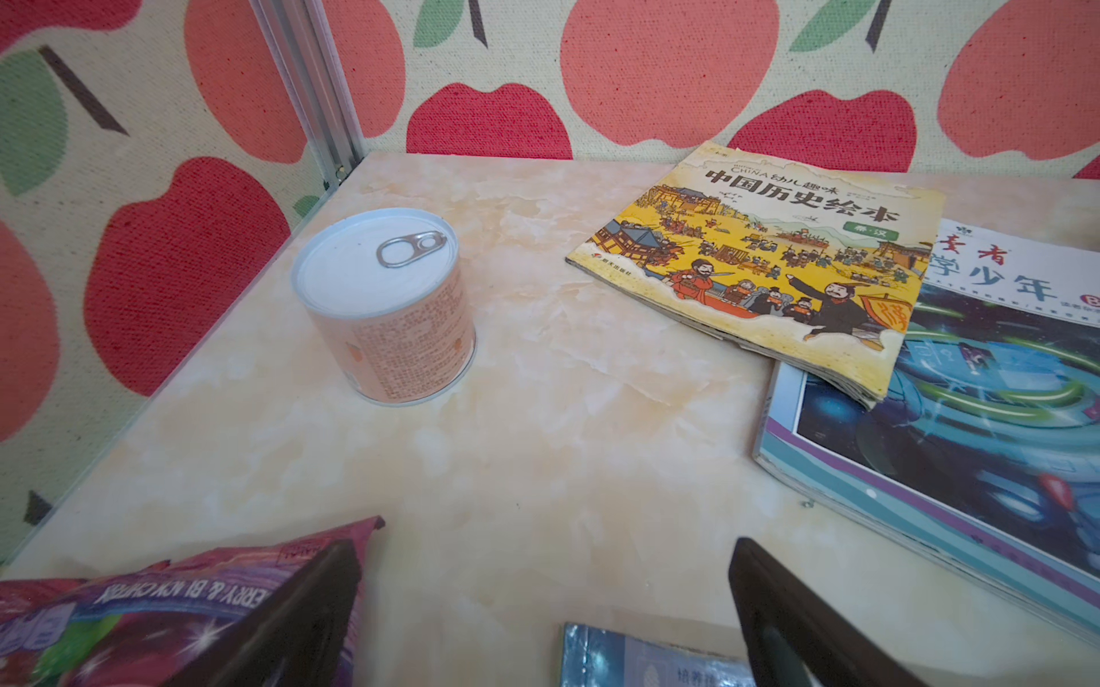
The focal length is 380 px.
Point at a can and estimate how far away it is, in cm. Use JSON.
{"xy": [388, 304], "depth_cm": 15.8}
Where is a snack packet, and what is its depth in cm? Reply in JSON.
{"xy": [150, 619], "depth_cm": 11.6}
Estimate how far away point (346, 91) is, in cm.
39.2
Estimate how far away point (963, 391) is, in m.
0.192
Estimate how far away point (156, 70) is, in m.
0.255
